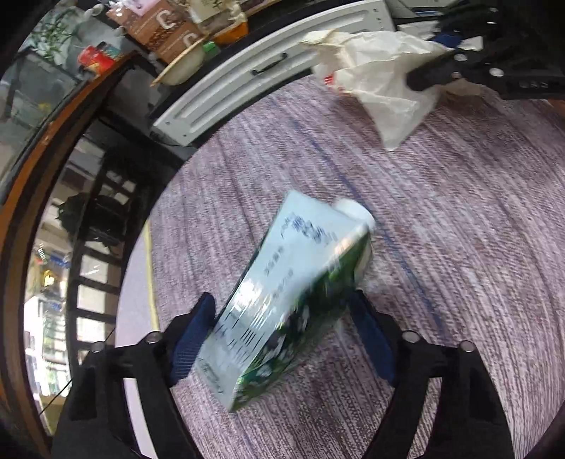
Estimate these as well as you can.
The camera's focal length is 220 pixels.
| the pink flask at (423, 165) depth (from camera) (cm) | not in this picture |
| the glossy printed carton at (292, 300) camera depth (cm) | 7.1 |
